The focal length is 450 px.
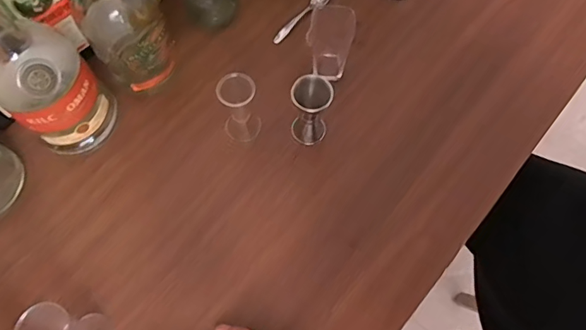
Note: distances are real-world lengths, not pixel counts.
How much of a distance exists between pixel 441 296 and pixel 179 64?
38.44 inches

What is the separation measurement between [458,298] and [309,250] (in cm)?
88.0

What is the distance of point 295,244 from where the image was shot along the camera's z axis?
49.5 cm

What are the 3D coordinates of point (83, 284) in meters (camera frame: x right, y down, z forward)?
(-0.226, 0.128, 0.478)

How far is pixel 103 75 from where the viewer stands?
0.54 m

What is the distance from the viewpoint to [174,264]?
1.621ft

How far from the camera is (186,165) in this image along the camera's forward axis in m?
0.54

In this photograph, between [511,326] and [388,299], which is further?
[511,326]

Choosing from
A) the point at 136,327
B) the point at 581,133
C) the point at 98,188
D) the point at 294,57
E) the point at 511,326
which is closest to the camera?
the point at 136,327

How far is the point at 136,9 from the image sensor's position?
1.518 feet

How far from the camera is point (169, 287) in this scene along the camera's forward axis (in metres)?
0.48

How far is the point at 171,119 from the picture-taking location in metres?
0.55

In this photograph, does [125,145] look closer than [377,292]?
No

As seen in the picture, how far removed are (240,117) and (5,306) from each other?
316mm

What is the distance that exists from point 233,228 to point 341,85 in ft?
0.74

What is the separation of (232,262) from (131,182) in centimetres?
15.6

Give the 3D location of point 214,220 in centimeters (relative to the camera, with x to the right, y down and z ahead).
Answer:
(-9.0, 6.4, 51.2)

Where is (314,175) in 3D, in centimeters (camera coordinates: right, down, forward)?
(2.5, 1.2, 52.6)

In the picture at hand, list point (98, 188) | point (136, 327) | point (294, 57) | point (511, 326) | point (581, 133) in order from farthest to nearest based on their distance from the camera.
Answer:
1. point (581, 133)
2. point (511, 326)
3. point (294, 57)
4. point (98, 188)
5. point (136, 327)

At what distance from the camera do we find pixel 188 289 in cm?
48.1

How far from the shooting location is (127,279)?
0.49 meters

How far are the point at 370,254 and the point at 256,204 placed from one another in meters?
0.14
